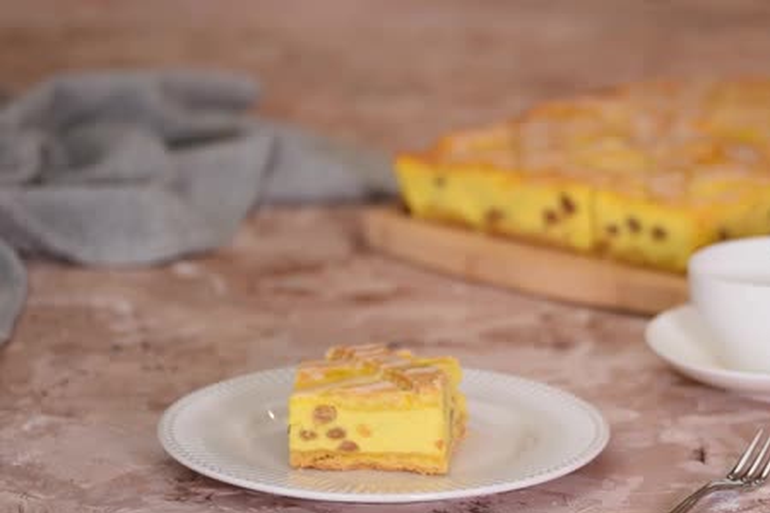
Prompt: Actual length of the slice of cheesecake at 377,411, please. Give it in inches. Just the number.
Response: 3.1

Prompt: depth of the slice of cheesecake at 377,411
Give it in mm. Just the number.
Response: 1055

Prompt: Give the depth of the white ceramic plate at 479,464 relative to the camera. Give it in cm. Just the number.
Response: 107.2

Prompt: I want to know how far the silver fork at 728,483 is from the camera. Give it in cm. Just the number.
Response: 107.1

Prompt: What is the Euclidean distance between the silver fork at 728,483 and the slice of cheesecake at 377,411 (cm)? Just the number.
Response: 16.1

